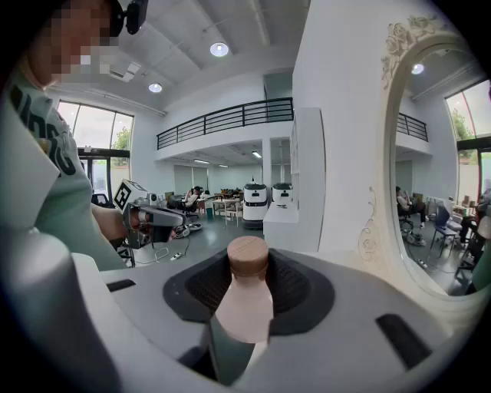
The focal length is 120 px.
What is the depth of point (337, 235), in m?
0.69
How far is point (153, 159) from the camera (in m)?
4.79
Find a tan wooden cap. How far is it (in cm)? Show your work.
Position in the image: (248, 252)
Edge pixels: (228, 258), (267, 254)
Size in the image = √((267 − 228)² + (258 − 254)²) = 39 px
Physical size ≈ 3.0 cm
Distance = focal length × physical size ÷ size in the image = 120 × 3.0 ÷ 39 = 9.2 cm
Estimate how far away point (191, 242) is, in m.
2.19
